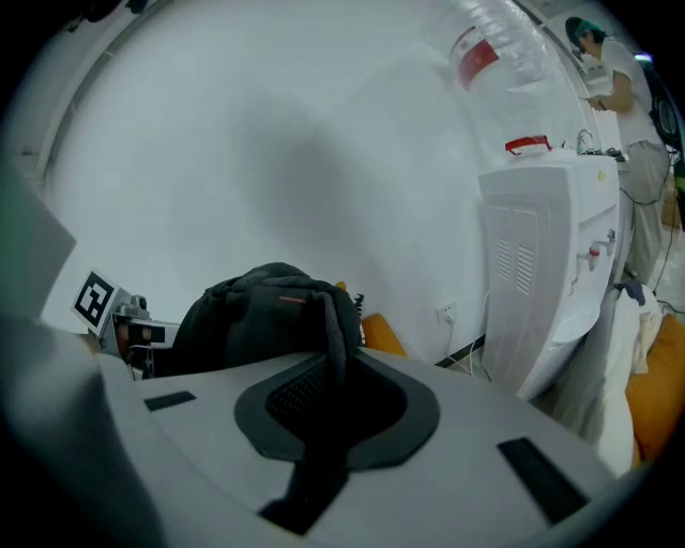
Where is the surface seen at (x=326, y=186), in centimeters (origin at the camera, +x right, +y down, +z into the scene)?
(-4.2, -21.0, 37.2)

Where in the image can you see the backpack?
(257,311)

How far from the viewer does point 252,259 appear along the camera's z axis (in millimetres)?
412

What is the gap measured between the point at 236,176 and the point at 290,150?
0.510 ft

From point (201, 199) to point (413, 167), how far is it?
1.924 ft

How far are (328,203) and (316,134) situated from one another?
0.182 m

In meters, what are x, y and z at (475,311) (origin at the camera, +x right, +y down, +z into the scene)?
(0.562, 0.174, 0.564)

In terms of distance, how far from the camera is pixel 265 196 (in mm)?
363

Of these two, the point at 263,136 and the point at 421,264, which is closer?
the point at 263,136

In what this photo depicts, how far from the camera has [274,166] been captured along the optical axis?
1.117 ft

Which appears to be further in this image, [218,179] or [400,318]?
[400,318]

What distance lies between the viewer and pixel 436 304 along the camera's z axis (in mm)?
523

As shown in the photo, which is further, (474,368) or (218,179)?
(474,368)

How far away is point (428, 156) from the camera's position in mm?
361

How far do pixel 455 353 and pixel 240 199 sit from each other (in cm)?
104.0

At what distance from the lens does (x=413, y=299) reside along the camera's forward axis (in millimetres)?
504

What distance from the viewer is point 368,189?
38.3 centimetres

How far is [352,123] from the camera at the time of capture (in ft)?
1.055
